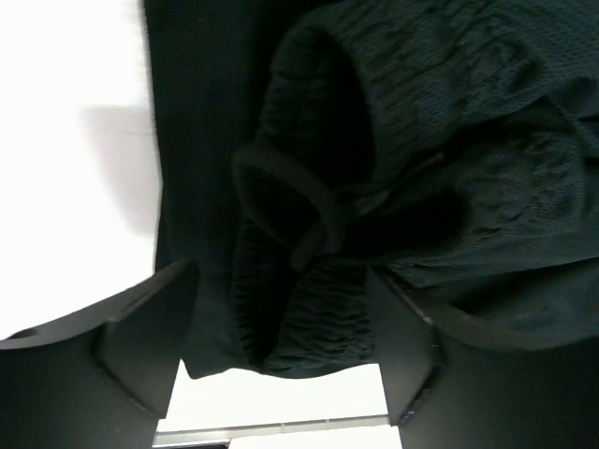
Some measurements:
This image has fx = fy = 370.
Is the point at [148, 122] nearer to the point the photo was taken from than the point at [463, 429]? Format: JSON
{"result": false}
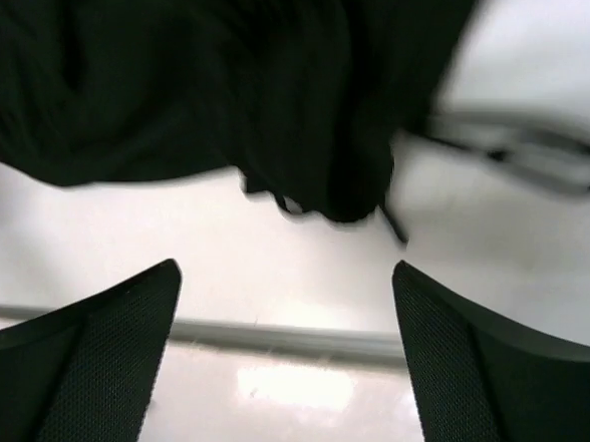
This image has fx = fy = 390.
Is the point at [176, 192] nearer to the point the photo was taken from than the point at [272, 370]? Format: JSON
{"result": true}
